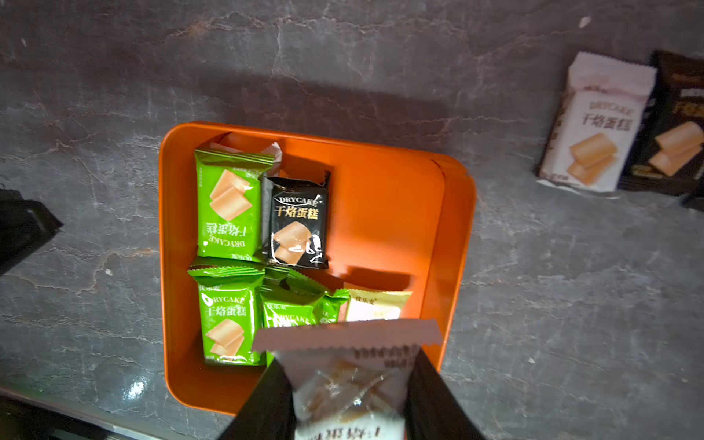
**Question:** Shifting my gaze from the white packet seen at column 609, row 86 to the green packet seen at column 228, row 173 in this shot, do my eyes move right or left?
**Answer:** left

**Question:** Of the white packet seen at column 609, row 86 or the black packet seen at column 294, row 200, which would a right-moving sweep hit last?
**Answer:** the white packet

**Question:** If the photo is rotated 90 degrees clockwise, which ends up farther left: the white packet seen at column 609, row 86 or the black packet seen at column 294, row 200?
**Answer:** the black packet

